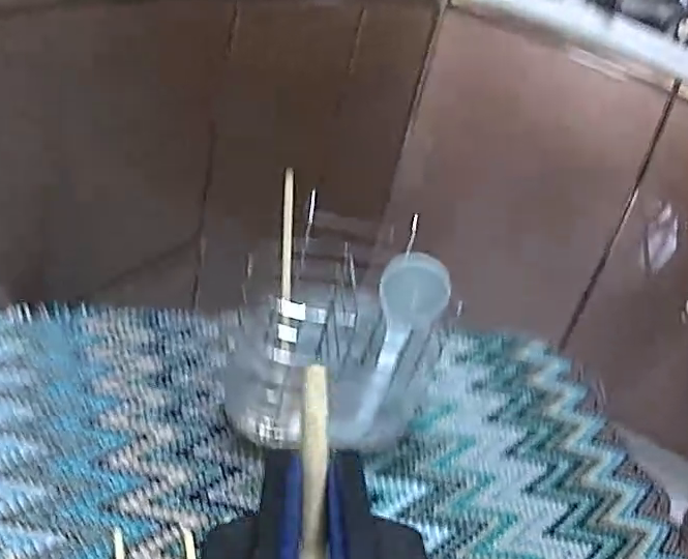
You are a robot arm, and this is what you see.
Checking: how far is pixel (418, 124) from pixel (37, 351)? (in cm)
roughly 90.7 cm
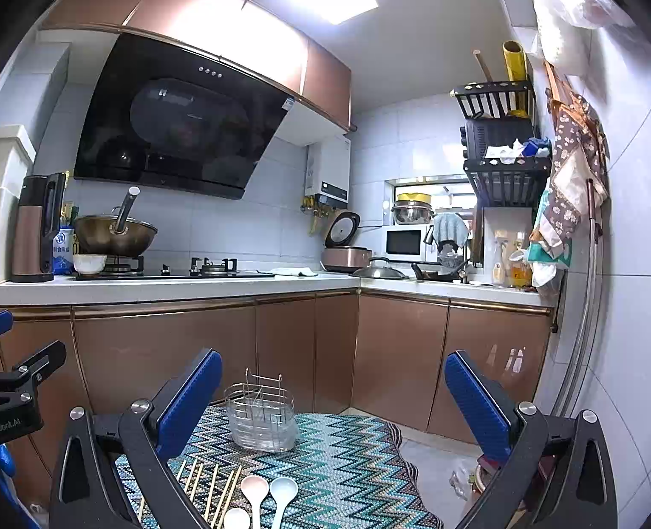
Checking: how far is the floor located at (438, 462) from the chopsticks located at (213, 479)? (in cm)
roughly 96.3 cm
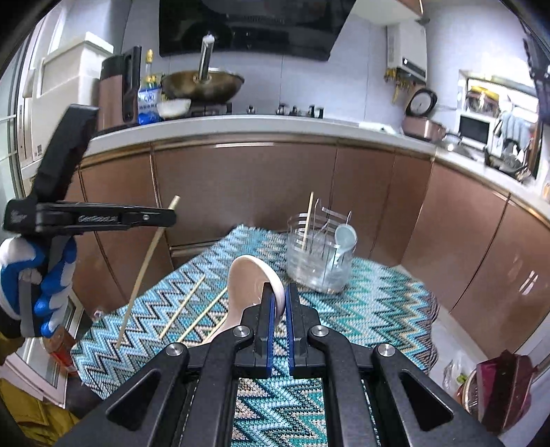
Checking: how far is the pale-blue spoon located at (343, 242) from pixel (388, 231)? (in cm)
roughly 67.7 cm
